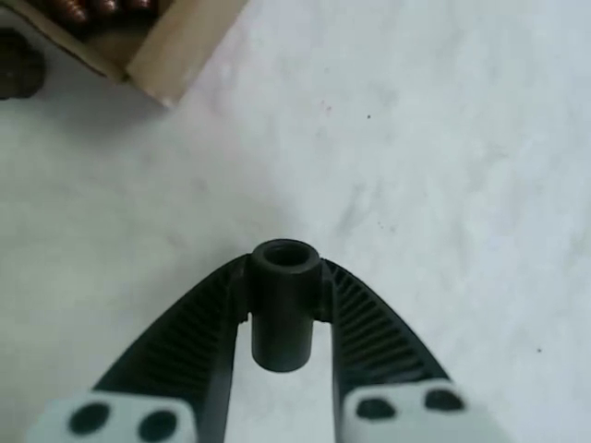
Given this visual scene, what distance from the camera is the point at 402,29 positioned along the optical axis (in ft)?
0.496

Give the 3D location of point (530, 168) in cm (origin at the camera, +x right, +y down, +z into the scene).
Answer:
(8.6, -2.0, 16.0)

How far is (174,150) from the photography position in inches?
5.66

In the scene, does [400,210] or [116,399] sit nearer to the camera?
[116,399]

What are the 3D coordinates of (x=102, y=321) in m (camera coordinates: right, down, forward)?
(-0.070, 0.034, 0.143)

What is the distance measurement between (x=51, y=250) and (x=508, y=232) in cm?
16.4

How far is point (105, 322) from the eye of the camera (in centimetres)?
14.3

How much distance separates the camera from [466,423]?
7.2 centimetres

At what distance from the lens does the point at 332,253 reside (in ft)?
0.496

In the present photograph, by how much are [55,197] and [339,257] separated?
98 millimetres

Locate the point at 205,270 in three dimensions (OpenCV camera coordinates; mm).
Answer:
(-36, 17, 147)

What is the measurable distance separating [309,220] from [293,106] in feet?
0.134

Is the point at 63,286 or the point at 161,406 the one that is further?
the point at 63,286

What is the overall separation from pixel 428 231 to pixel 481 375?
60 mm

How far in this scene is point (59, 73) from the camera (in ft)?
0.456

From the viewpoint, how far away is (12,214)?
137 mm

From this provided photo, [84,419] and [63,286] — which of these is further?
[63,286]

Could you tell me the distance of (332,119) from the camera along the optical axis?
0.491ft

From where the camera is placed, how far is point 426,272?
15.6cm

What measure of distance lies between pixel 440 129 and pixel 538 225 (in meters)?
0.054
